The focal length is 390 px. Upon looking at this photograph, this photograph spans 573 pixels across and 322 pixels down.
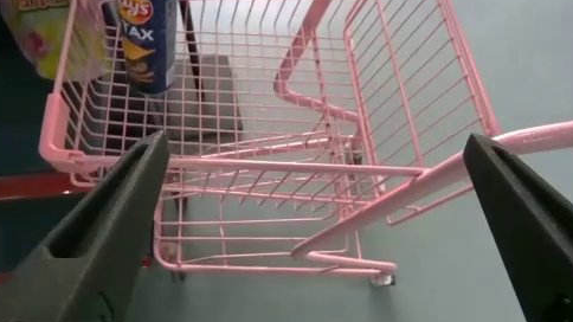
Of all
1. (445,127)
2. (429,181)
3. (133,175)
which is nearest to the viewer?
(133,175)

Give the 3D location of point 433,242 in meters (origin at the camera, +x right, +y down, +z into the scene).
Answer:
(0.437, 0.242, 1.167)

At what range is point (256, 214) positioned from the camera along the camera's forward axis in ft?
3.589

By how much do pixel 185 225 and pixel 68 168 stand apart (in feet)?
2.184

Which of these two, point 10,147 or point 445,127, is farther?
point 445,127

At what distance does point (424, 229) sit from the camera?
1.180 meters

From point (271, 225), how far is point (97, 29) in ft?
2.249

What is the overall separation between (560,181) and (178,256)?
125.6 centimetres

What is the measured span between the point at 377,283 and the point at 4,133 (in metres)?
0.924

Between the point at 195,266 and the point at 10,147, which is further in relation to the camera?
the point at 195,266

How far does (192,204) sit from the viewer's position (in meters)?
1.078

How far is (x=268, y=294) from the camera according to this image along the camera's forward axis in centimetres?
105.9

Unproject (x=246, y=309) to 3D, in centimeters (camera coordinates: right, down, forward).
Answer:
(-10.5, 39.4, 103.9)

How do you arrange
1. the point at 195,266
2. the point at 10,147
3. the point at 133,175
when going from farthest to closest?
the point at 195,266 → the point at 10,147 → the point at 133,175

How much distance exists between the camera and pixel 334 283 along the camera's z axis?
42.87 inches

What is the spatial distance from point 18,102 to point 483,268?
1209 millimetres

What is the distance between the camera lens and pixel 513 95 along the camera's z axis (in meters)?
1.483

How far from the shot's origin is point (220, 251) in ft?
3.404

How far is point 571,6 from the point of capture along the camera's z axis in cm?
172.5

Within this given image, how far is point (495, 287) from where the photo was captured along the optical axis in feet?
3.716

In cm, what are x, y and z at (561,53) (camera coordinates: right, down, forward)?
(112.0, -43.7, 160.0)

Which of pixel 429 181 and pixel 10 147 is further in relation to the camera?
pixel 10 147

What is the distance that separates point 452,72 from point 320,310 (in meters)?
0.989
